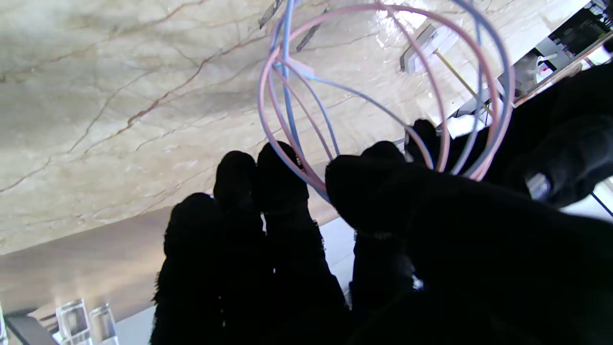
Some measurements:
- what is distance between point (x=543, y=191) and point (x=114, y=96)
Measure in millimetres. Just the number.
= 289
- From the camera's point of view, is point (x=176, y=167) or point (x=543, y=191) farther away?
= point (x=176, y=167)
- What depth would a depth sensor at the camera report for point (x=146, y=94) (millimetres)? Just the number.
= 222
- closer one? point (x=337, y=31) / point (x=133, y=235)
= point (x=337, y=31)
